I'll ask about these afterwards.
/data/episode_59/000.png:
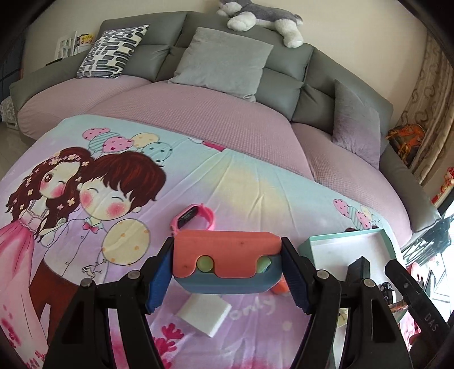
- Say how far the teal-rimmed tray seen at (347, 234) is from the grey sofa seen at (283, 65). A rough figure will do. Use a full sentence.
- The straight-line distance between the teal-rimmed tray seen at (347, 234) and the grey sofa seen at (283, 65) is 91 cm.
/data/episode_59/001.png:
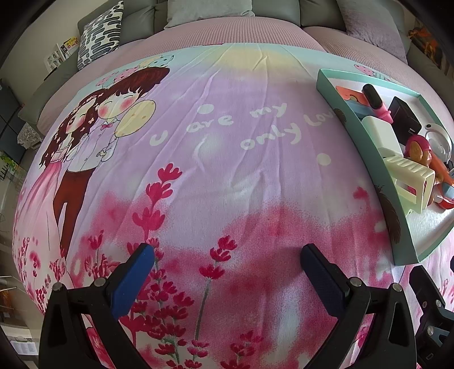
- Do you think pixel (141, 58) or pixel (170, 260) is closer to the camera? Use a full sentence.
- Pixel (141, 58) and pixel (170, 260) differ in depth, and the closer of them is pixel (170, 260).
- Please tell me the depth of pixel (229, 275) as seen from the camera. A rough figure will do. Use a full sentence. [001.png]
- The distance from the camera to pixel (229, 275) comes out to 11 cm.
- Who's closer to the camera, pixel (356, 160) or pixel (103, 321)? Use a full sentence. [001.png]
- Of pixel (356, 160) and pixel (103, 321), the one in front from the camera's view is pixel (103, 321).
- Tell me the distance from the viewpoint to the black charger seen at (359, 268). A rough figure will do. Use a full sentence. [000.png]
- Relative to the camera, the black charger seen at (359, 268) sits at a depth of 20 cm.
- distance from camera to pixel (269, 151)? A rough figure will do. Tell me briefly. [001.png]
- Pixel (269, 151) is at a depth of 15 cm.
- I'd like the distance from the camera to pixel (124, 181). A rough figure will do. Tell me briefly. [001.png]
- The range from the camera to pixel (124, 181) is 15 cm.
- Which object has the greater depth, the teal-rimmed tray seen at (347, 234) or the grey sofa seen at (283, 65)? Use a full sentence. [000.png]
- In terms of distance to the camera, between the teal-rimmed tray seen at (347, 234) and the grey sofa seen at (283, 65) the larger belongs to the grey sofa.
